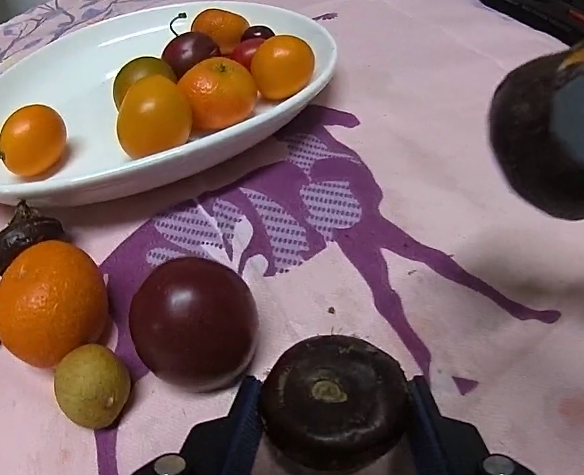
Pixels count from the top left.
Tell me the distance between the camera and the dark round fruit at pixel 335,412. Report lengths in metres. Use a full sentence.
The z-distance from the camera to the dark round fruit at pixel 335,412 is 0.096 m.

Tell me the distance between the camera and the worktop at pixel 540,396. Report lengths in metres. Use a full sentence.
The z-distance from the camera to the worktop at pixel 540,396 is 0.114 m.

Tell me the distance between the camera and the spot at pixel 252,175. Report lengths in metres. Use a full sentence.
The z-distance from the camera to the spot at pixel 252,175 is 0.194 m.

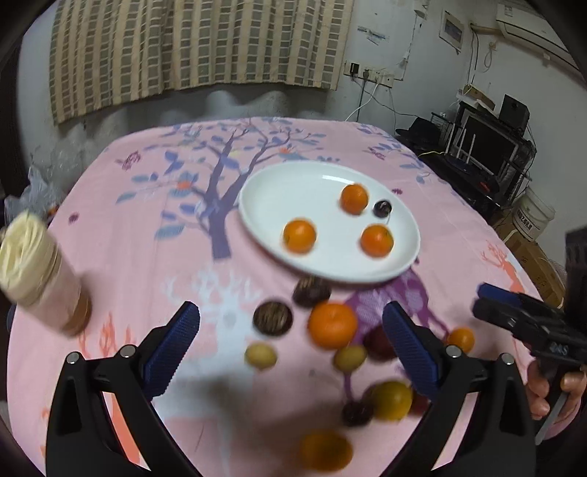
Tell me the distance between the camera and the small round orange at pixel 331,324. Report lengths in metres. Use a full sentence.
The z-distance from the camera to the small round orange at pixel 331,324 is 0.180 m.

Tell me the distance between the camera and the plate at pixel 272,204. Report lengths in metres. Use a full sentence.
The z-distance from the camera to the plate at pixel 272,204 is 0.321 m.

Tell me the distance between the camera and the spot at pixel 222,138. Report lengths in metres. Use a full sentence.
The z-distance from the camera to the spot at pixel 222,138 is 0.488 m.

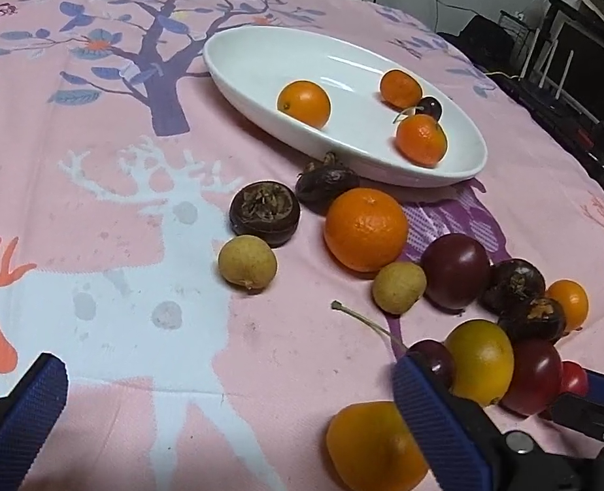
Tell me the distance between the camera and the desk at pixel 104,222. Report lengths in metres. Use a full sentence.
The z-distance from the camera to the desk at pixel 104,222 is 0.186 m.

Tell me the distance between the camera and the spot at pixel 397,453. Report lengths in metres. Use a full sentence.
The z-distance from the camera to the spot at pixel 397,453 is 0.121 m.

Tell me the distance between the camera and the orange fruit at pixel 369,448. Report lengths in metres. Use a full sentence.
The z-distance from the camera to the orange fruit at pixel 369,448 is 0.123 m.

